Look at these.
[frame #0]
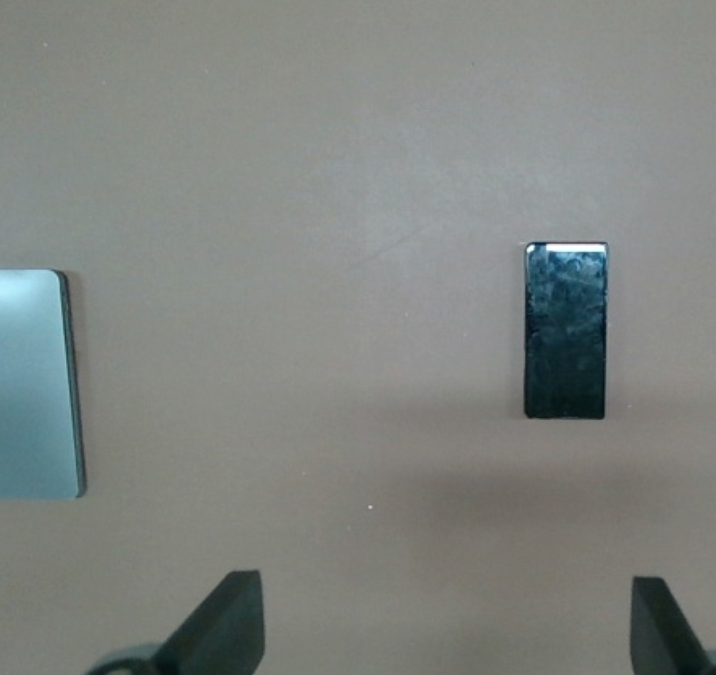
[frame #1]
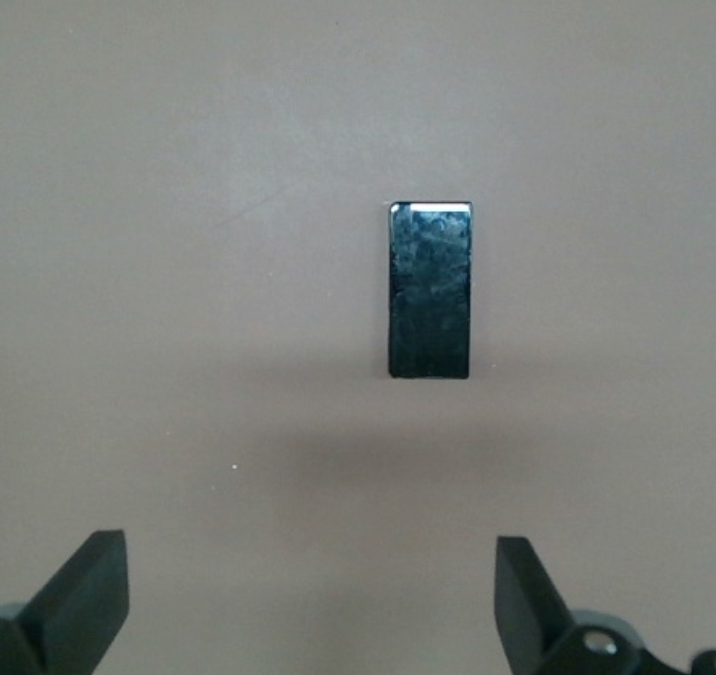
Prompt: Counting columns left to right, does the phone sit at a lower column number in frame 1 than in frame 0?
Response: Yes.

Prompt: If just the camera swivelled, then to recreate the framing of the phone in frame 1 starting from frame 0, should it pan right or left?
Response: Right.

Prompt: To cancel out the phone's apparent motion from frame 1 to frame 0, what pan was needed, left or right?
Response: Right.

